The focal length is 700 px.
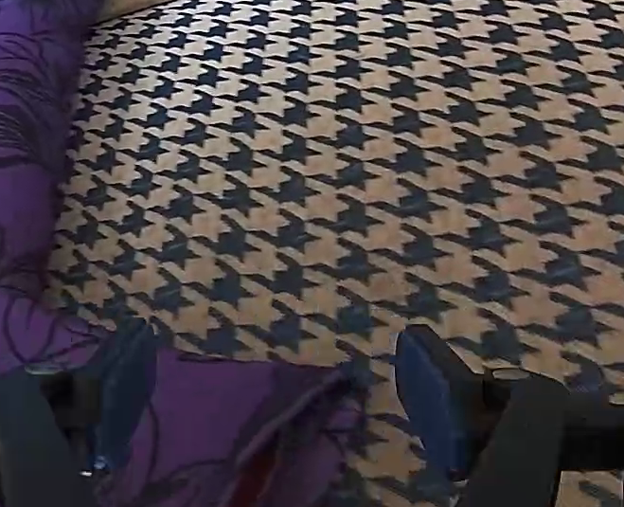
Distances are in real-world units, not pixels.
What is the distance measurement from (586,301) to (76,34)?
0.296 meters

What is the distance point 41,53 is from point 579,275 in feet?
0.884

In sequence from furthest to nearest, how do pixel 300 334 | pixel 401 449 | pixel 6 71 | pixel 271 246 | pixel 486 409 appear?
pixel 6 71
pixel 271 246
pixel 300 334
pixel 401 449
pixel 486 409

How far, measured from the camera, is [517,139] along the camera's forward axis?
271 mm

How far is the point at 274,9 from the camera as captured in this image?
0.380 meters

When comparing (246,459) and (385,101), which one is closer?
(246,459)

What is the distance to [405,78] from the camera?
310 millimetres

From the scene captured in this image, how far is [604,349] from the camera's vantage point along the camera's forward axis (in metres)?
0.206

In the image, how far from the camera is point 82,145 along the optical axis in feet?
1.155

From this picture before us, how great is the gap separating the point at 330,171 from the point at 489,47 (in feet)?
0.316

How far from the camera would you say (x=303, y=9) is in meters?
0.371

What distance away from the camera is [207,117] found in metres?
0.334

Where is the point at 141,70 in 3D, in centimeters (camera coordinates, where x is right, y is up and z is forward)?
(-9.6, 10.2, 38.0)

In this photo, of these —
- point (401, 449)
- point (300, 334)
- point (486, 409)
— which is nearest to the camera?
point (486, 409)

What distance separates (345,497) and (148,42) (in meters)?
0.297

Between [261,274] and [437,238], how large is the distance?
2.68 inches

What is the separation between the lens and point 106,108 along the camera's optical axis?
36.7 centimetres

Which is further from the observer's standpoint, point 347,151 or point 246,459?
point 347,151

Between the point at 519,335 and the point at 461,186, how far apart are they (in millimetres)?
71

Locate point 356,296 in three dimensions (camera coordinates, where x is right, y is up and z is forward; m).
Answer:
(0.016, -0.015, 0.252)

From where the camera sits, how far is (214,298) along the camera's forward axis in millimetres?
268

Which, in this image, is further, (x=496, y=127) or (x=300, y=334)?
(x=496, y=127)

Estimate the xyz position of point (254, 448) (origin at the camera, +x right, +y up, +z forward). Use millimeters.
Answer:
(-17, -60, 212)
